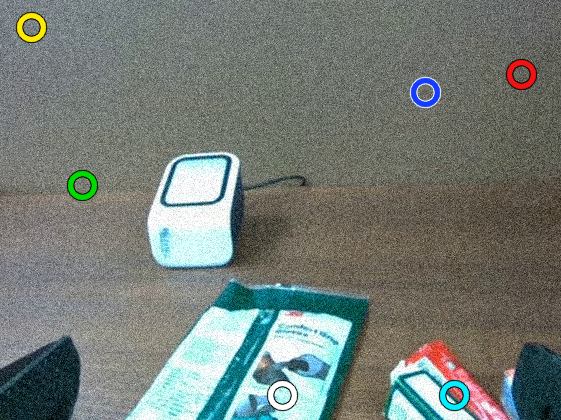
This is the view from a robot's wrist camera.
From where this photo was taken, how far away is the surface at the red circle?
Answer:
52.7 centimetres
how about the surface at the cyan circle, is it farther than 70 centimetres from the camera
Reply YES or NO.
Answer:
NO
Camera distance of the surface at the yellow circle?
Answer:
61.6 centimetres
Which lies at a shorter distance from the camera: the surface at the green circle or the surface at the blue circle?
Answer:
The surface at the blue circle
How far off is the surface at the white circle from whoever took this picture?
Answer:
29.7 centimetres
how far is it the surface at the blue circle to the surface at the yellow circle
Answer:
53.5 centimetres
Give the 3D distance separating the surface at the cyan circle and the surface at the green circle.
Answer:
63.4 centimetres
